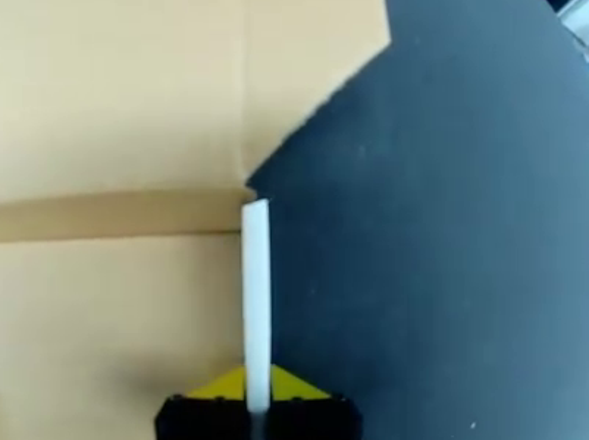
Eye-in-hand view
Find the depth of the spot at pixel (470, 138). Answer in a sentence.
I'd estimate 14.4 cm.

What is the true 3D distance from the spot at pixel (191, 316) to the thin side wall near (256, 298)? Tell me briefly.
Around 3.9 cm.

Give me the direct distance from the spot at pixel (13, 272) to the spot at pixel (63, 109). Tell me briefly.
Close to 7.9 cm.

So how far away from us is the thin side wall near (256, 298) in this picture? Tell me briefly.
Depth: 7.9 cm.

Quick sanity check: the spot at pixel (482, 266) more than 20 cm out from the camera?
No.

From this vantage point, how far off is the spot at pixel (191, 316)? Tell me briefly.
Approximately 10.3 cm.

Give me the range from the camera to the spot at pixel (420, 313). Answer in a sentence.
Its depth is about 12.0 cm.

